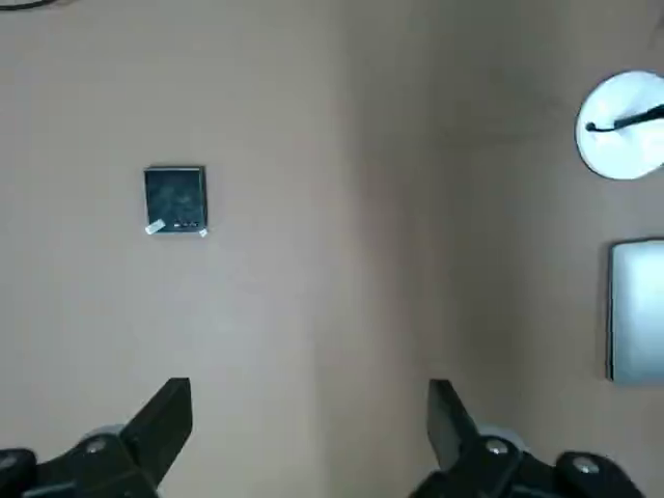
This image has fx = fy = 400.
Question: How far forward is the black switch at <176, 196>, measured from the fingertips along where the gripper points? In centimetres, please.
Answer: 37.8

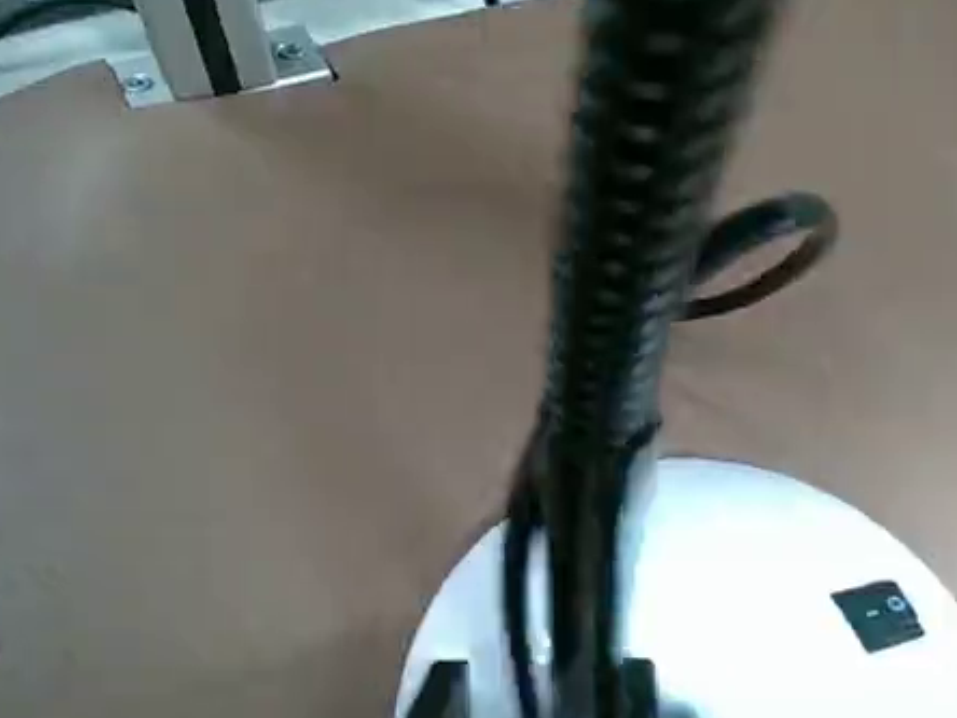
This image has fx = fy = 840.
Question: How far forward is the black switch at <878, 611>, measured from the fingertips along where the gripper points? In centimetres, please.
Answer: 4.5

